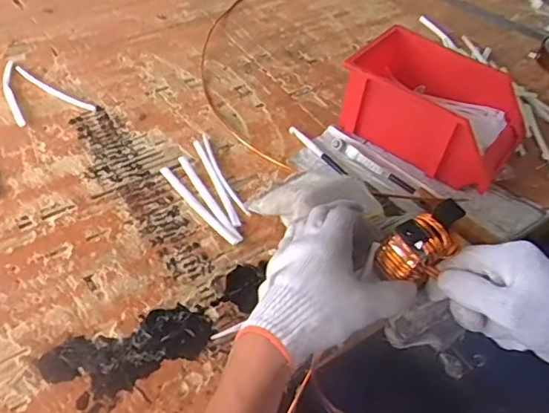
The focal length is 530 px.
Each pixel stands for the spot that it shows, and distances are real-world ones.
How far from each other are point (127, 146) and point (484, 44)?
640mm

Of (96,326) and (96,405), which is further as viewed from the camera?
(96,326)

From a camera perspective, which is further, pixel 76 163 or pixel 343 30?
pixel 343 30

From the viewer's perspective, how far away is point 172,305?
58.7 centimetres

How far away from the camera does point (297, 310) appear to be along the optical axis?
40.4cm

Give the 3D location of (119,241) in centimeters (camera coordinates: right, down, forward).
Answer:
(-18.7, 4.3, 64.0)

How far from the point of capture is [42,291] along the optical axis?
587 millimetres

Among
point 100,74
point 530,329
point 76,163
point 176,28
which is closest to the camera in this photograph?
point 530,329

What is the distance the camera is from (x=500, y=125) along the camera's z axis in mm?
747

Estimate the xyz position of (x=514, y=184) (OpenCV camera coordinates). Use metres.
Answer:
(0.334, -0.030, 0.736)

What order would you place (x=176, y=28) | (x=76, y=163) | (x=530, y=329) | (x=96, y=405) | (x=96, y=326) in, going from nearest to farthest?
(x=530, y=329) → (x=96, y=405) → (x=96, y=326) → (x=76, y=163) → (x=176, y=28)

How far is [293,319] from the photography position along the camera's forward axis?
0.400 m

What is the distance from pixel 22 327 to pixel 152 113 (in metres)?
0.375

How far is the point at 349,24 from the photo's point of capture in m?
1.009

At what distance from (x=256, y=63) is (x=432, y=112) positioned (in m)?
0.355

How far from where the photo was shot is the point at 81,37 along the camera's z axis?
0.929 meters

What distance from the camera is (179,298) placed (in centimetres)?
59.6

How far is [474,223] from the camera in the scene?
66.7 cm

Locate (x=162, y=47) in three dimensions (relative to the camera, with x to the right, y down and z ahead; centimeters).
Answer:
(-19.7, -27.7, 92.6)

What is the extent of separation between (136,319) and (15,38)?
61.2 centimetres

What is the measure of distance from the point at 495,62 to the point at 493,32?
0.257 feet

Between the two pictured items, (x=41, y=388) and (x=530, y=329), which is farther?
(x=41, y=388)

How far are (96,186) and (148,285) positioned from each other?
176 millimetres
